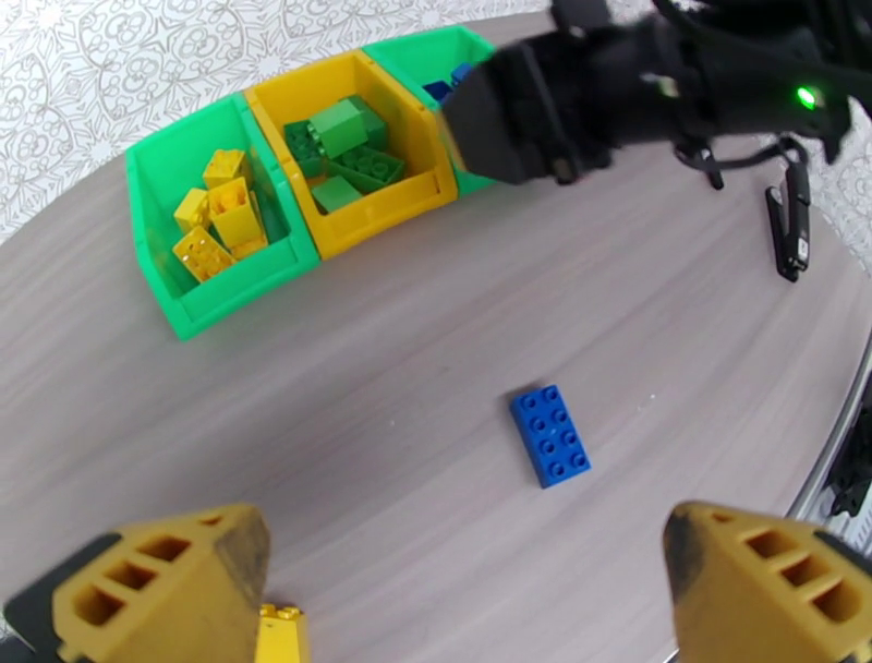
[request] Edge to edge, how wide is the small blue plastic brick at pixel (552, 441) in cm? Digits only.
[reply] 3.4
[request] Depth-wise, which is further back, the small blue plastic brick at pixel (552, 441) or the yellow bin at pixel (294, 95)?
[reply] yellow bin
